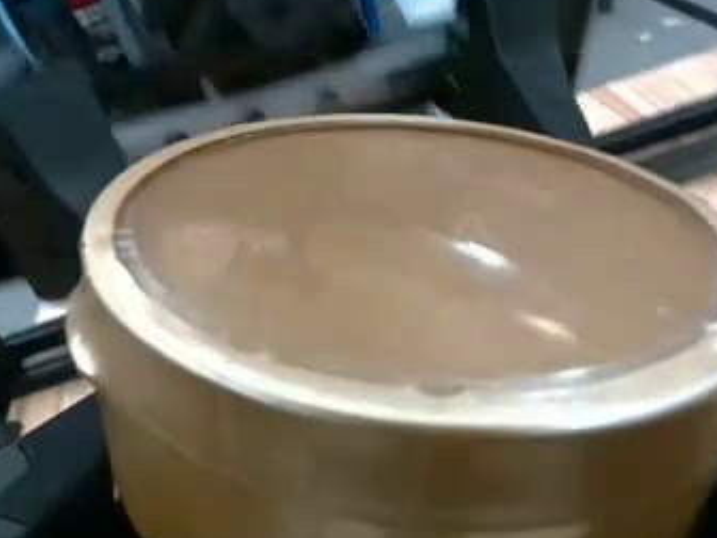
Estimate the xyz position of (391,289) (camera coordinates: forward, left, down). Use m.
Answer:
(0.086, -0.004, 0.003)

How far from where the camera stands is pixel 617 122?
677 mm

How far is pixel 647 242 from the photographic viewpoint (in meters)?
0.072

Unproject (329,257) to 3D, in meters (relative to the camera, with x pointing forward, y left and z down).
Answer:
(0.085, 0.004, -0.001)

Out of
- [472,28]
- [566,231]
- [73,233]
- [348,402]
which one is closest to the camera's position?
[348,402]

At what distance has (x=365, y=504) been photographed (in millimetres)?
48

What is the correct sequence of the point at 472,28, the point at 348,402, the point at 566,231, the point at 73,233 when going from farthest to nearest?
the point at 472,28 > the point at 73,233 > the point at 566,231 > the point at 348,402

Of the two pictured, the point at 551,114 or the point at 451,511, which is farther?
the point at 551,114

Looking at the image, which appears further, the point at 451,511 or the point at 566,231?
the point at 566,231

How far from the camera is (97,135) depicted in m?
0.139

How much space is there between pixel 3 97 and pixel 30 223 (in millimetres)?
28

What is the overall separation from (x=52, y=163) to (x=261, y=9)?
68mm

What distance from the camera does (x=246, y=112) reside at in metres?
0.173

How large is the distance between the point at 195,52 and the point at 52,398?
488 millimetres

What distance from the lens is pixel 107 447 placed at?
0.072 metres

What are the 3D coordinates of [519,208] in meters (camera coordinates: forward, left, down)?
(0.083, -0.019, -0.007)

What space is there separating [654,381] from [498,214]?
38mm

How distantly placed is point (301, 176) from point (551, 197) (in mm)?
29

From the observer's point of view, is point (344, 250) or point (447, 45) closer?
point (344, 250)

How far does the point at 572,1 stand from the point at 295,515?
161 mm

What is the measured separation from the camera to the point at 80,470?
0.219 ft

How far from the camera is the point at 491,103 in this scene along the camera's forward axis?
0.174m

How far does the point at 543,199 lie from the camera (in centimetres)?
8.1
